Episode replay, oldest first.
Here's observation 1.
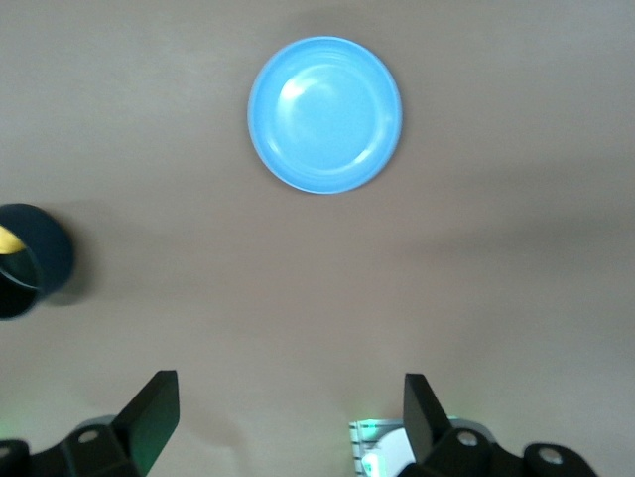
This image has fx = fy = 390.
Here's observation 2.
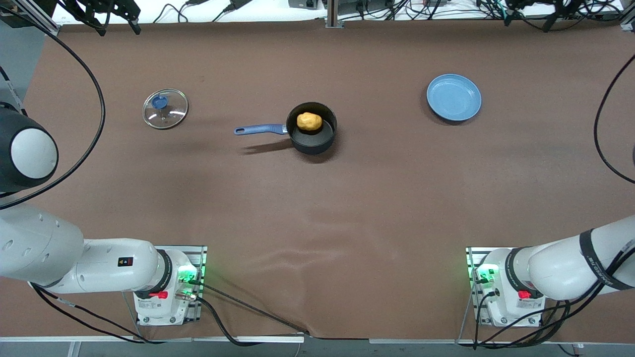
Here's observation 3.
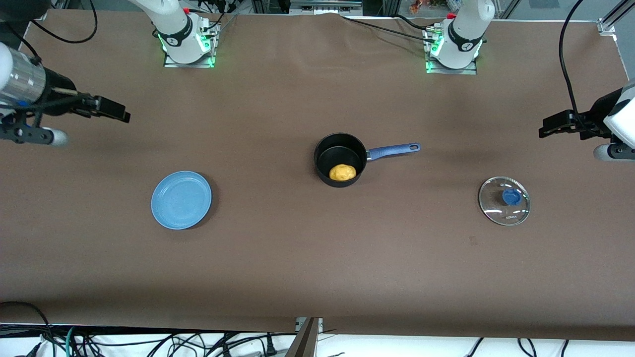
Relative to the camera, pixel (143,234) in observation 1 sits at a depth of 61.4 centimetres.
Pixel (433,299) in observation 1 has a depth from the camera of 60.9 centimetres.
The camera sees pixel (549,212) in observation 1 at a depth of 54.9 centimetres.
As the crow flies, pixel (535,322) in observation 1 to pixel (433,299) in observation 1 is 16.9 centimetres.
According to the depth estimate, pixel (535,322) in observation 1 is 60.7 centimetres from the camera.
